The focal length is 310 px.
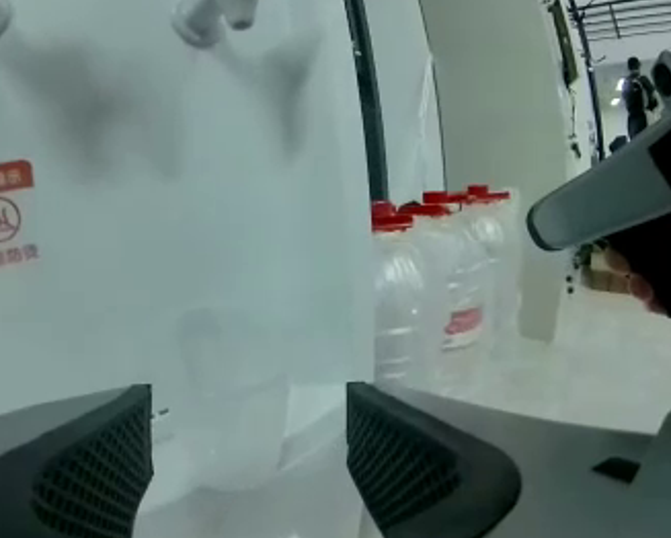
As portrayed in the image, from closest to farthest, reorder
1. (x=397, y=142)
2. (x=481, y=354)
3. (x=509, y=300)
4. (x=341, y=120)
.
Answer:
1. (x=341, y=120)
2. (x=481, y=354)
3. (x=509, y=300)
4. (x=397, y=142)

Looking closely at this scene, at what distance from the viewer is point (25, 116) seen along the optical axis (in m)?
0.075

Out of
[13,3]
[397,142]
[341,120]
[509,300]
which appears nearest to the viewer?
[13,3]

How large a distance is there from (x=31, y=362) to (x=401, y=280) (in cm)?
49.6

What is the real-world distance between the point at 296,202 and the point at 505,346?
1.036 m

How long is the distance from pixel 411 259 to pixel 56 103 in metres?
0.525

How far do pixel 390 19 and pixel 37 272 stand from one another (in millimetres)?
1435

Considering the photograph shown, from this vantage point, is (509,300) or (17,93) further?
(509,300)

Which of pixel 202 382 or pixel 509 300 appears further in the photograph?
pixel 509 300

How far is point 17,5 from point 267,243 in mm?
178

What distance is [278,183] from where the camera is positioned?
6.92 inches

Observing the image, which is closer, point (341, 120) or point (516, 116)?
point (341, 120)

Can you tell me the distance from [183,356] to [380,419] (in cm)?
11.2

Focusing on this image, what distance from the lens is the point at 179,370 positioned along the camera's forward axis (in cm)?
14.4

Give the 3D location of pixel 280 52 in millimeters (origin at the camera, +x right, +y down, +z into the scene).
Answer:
(-28, -135, 164)

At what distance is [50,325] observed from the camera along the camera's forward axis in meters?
0.094

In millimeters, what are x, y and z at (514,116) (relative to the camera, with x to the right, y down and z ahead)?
(602, -469, 924)

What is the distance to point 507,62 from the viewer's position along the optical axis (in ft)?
2.864

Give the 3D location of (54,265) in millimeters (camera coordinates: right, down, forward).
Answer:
(-114, 1, 94)

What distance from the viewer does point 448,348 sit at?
72.8cm

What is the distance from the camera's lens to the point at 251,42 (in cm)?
15.0

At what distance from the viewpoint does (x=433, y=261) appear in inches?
23.91

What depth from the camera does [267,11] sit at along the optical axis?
0.154 m
